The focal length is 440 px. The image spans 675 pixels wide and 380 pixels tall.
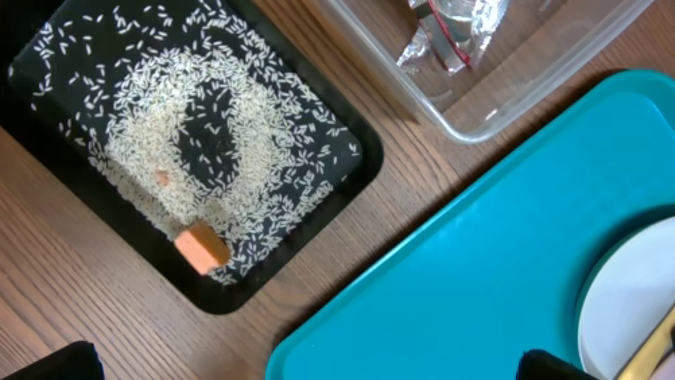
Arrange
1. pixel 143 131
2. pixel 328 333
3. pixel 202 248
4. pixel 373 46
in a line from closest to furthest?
pixel 373 46
pixel 202 248
pixel 143 131
pixel 328 333

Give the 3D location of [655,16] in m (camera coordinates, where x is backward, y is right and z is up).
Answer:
(-0.360, 0.247, 0.134)

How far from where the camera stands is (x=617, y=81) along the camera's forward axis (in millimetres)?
352

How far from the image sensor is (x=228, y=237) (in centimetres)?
35.3

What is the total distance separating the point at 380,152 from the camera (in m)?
0.34

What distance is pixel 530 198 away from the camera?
36.9 cm

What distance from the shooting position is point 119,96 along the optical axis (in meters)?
0.33

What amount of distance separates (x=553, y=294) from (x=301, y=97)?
26.9 cm

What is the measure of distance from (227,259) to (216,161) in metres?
0.08

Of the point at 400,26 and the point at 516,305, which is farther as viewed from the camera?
the point at 516,305

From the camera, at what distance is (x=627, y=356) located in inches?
15.21

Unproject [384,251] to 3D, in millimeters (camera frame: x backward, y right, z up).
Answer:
(-368, 39, -52)

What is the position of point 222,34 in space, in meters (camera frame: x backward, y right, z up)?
(-0.334, -0.088, 0.119)

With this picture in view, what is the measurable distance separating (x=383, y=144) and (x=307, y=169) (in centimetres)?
6.4

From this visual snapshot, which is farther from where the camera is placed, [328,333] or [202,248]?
[328,333]

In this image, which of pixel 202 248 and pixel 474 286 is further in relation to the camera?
pixel 474 286

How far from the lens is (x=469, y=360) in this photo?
15.08 inches

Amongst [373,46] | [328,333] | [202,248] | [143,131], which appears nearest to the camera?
[373,46]

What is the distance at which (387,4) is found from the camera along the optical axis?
344 mm

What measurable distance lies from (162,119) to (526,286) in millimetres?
330

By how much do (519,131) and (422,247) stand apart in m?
0.12

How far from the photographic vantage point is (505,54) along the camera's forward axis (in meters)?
0.36

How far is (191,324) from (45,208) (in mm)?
153
